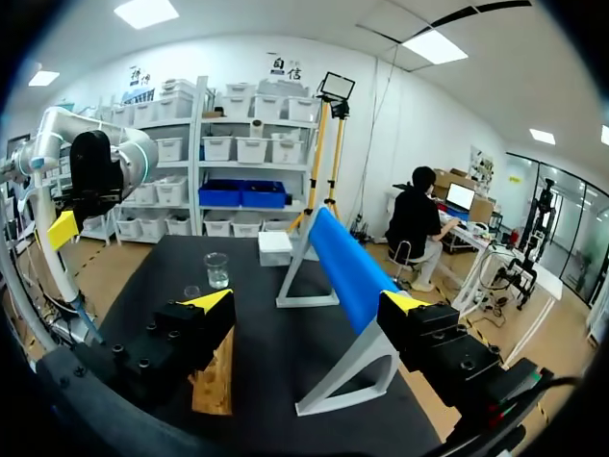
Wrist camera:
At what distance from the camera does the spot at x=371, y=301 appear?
7.4 in
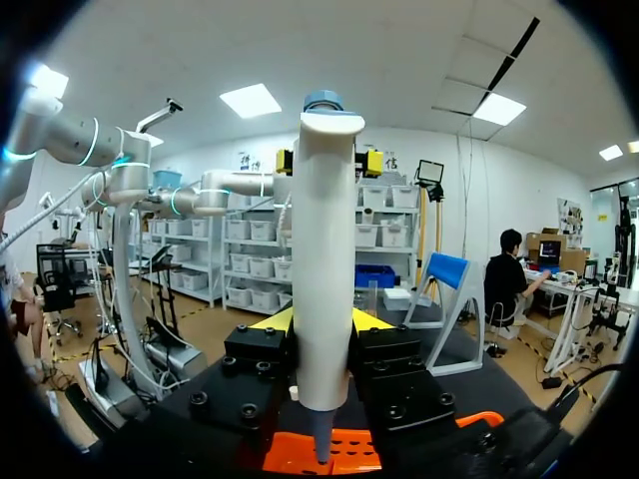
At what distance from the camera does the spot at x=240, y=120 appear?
100.4 in
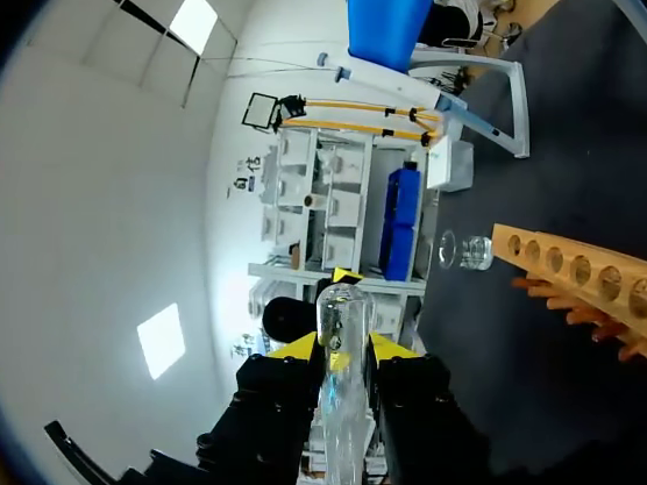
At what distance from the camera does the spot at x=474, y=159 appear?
16.6 in
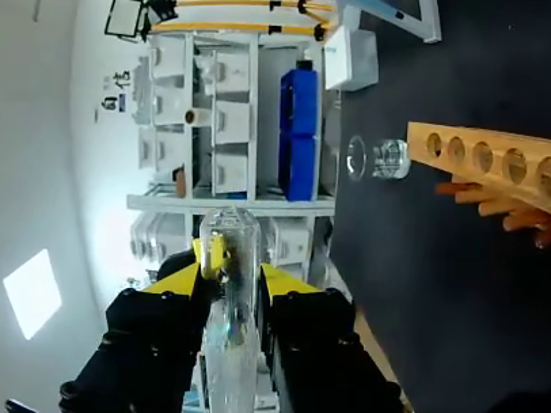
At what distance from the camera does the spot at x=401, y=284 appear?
16.0 in
